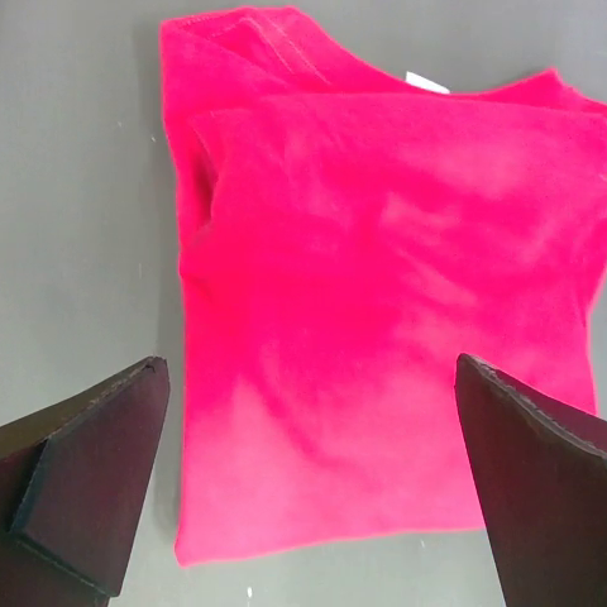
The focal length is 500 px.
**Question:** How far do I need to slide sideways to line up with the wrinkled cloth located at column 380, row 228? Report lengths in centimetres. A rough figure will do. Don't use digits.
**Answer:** three centimetres to the right

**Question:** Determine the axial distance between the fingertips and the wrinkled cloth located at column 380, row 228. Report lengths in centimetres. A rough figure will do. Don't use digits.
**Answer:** eight centimetres

